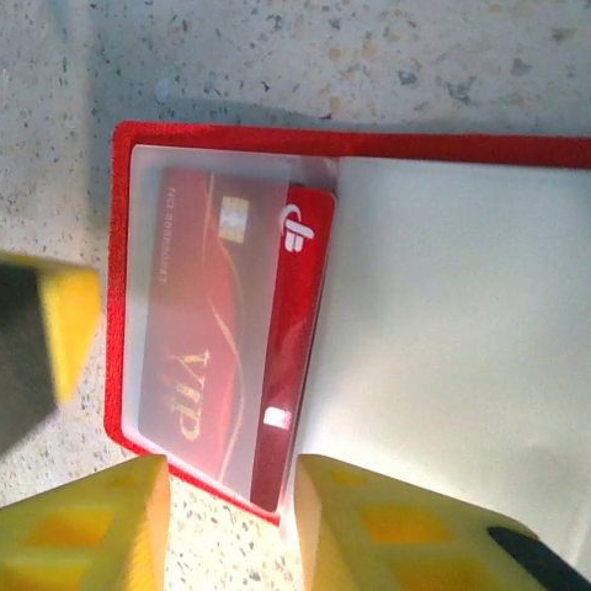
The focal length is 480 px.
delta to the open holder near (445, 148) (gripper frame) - 4.3 centimetres right / 5.7 centimetres up / 3.3 centimetres forward
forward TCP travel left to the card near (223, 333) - 4.7 centimetres
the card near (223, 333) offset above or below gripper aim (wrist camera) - 0.6 centimetres up
